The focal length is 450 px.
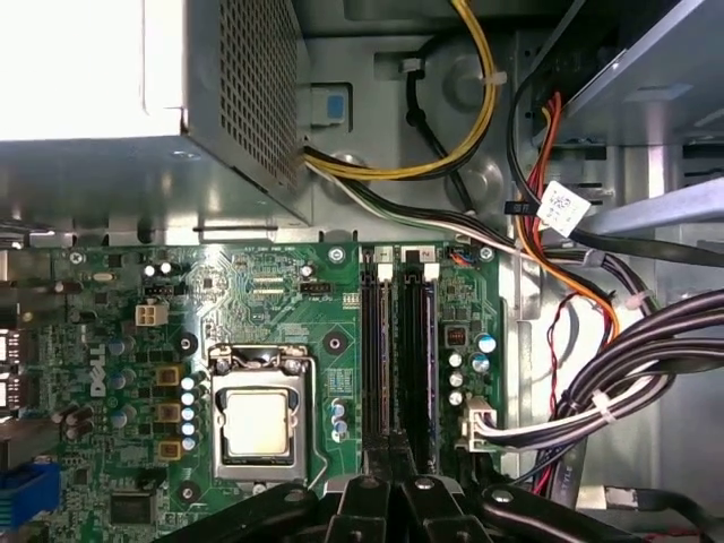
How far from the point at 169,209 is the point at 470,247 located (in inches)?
5.25

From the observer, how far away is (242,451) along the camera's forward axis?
0.216 m

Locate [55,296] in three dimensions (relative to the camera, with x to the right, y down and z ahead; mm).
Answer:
(-154, 11, 226)

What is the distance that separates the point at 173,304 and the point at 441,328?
13.3 cm

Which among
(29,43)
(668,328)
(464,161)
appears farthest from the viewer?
(464,161)

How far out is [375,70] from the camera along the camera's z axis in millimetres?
230

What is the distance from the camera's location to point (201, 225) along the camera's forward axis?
0.721 ft

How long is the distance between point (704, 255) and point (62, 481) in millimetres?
294

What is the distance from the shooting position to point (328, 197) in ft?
0.752

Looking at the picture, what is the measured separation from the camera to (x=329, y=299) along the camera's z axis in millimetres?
220

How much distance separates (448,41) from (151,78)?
188mm

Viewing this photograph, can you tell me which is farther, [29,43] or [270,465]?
[270,465]

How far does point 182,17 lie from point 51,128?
32mm

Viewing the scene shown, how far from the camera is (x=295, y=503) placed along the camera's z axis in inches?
3.93

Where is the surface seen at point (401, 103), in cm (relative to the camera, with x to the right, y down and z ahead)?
(2.1, -8.8, 22.9)

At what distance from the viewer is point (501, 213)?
224 millimetres

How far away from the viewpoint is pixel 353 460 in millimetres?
219

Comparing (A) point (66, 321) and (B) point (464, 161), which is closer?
(B) point (464, 161)

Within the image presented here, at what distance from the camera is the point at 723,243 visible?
7.99 inches

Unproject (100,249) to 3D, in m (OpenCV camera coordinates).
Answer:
(-0.132, -0.014, 0.226)

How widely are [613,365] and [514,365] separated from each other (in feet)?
0.228

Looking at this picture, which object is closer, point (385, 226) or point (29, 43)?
point (29, 43)

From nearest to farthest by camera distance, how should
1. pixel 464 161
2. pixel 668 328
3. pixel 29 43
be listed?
pixel 29 43, pixel 668 328, pixel 464 161
